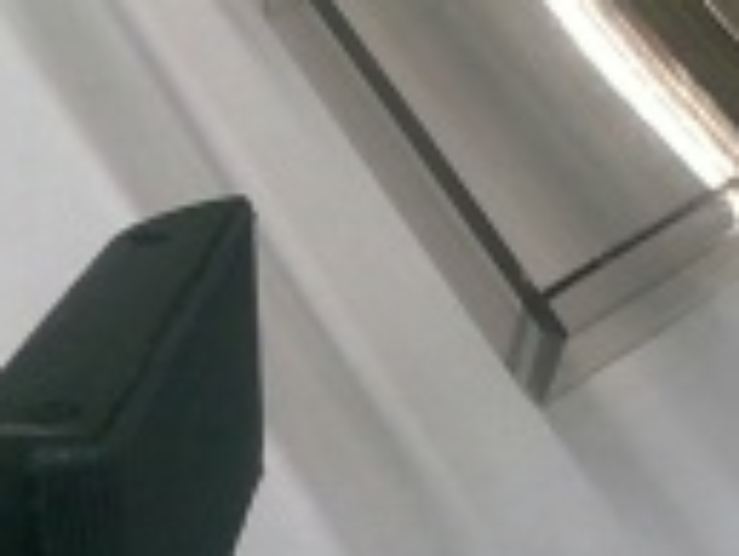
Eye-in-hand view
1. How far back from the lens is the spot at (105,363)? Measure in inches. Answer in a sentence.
That's 3.1in.
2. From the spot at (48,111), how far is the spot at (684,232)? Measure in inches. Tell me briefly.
Looks like 4.8in.
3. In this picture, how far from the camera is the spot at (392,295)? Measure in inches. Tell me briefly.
Somewhere near 8.6in.
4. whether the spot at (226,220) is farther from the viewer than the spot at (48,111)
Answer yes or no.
No.
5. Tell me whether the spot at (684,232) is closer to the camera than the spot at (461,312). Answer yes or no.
Yes.
